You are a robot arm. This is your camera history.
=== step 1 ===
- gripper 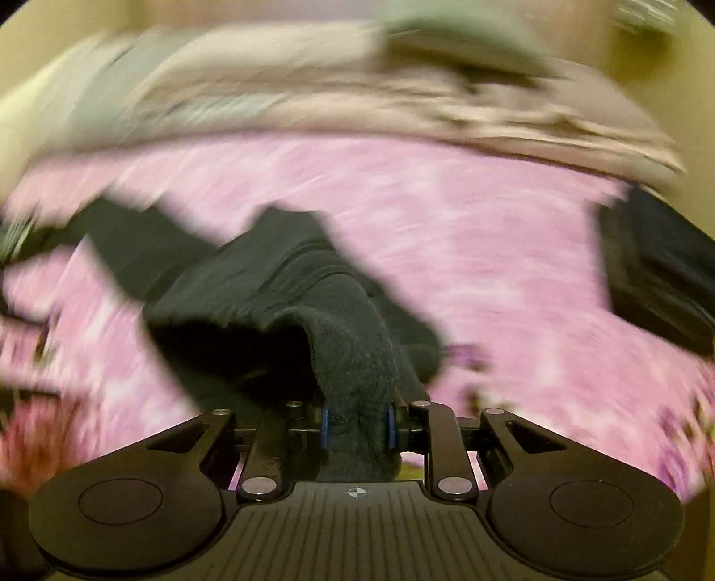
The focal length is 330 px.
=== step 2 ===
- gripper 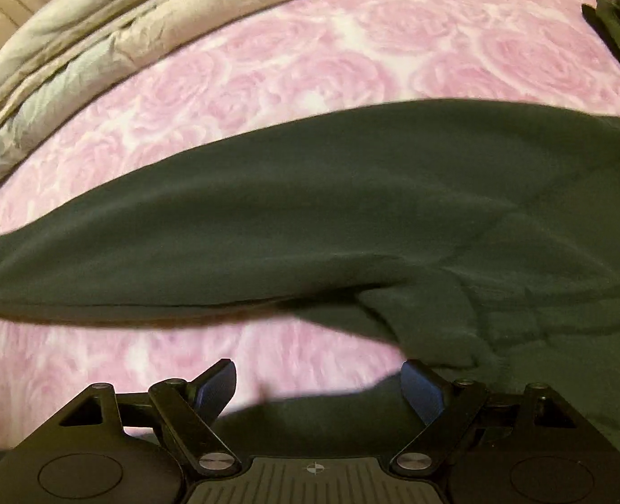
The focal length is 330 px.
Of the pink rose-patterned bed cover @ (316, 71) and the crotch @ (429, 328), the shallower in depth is the crotch.
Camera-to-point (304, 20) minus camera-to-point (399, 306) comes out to 19.0 cm.
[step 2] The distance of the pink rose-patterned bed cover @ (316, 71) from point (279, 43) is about 8.5 cm.
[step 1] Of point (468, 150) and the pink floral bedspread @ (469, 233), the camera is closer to the pink floral bedspread @ (469, 233).
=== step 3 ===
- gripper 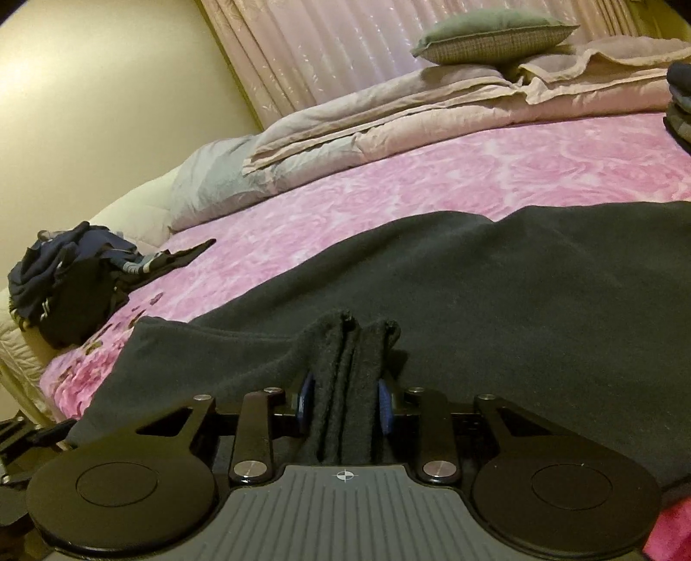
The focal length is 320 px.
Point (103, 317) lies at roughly 65.1 cm from the camera.
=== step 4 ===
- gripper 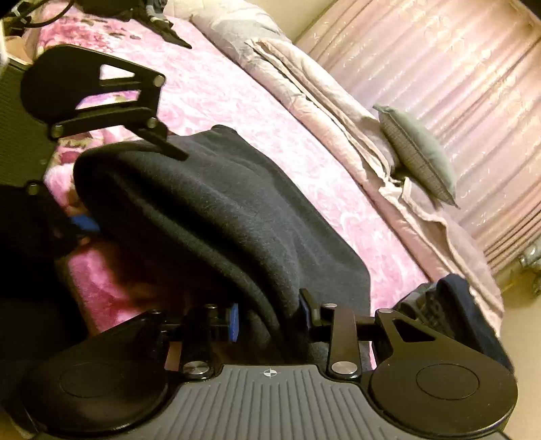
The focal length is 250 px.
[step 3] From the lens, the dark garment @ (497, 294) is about 16.7 cm away.
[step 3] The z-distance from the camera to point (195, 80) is 154.1 cm.
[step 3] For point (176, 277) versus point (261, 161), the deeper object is point (261, 161).
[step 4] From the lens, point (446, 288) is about 33.4 cm away.
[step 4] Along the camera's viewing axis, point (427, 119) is 143.6 cm out.
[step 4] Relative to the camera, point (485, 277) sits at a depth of 61.2 cm.
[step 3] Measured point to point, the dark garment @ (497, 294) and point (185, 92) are 208.8 cm apart.
